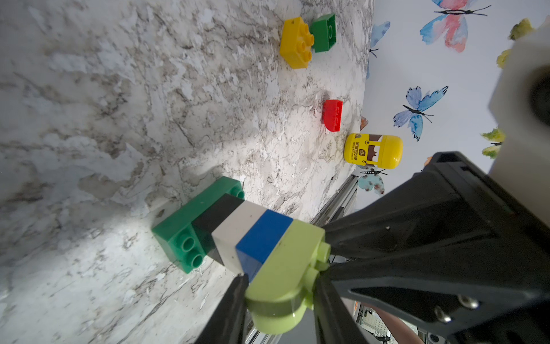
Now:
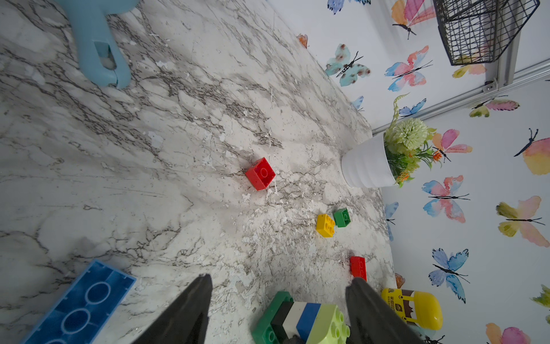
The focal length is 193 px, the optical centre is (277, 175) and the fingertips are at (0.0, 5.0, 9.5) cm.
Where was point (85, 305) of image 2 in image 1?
out of view
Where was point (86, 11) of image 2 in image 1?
out of view
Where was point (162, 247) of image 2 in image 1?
out of view
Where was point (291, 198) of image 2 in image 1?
out of view
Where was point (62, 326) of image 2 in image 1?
out of view
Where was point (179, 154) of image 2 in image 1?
out of view
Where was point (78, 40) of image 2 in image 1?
out of view
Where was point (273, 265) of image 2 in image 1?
[192, 125]
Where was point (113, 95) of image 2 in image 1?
out of view
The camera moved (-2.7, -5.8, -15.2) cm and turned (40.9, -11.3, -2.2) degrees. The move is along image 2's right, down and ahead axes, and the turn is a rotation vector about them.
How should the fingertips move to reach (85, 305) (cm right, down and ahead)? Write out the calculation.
In image 1: out of view, so can't triangulate
Depth ≈ 13.6 cm
Right of the camera ≈ -13.6 cm
Down from the camera ≈ 8.6 cm
Offset = (right, down, depth) - fingertips = (-13.6, 8.6, 13.6) - (0.0, 5.0, 9.5) = (-13.6, 3.6, 4.1) cm
Between the fingers? no
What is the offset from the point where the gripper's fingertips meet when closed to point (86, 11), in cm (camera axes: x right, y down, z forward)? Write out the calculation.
In image 1: out of view, so can't triangulate
Depth ≈ 17.3 cm
Right of the camera ≈ -17.1 cm
Down from the camera ≈ -13.8 cm
Offset = (right, down, depth) - fingertips = (-17.1, -13.8, 17.3) - (0.0, 5.0, 9.5) = (-17.1, -18.8, 7.8) cm
Between the fingers? no
